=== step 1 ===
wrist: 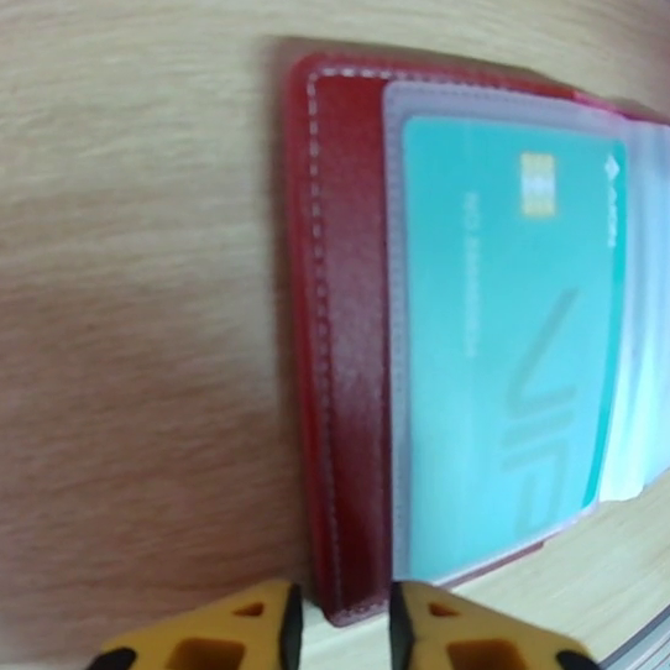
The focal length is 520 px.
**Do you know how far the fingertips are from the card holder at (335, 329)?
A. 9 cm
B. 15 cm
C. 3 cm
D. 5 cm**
D

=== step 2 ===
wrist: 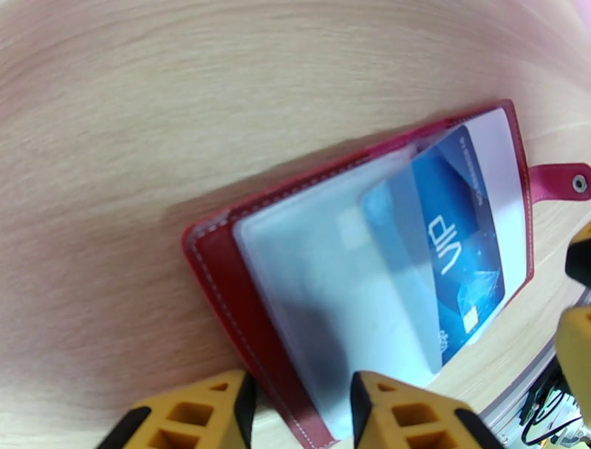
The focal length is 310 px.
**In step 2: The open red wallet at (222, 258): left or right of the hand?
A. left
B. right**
A

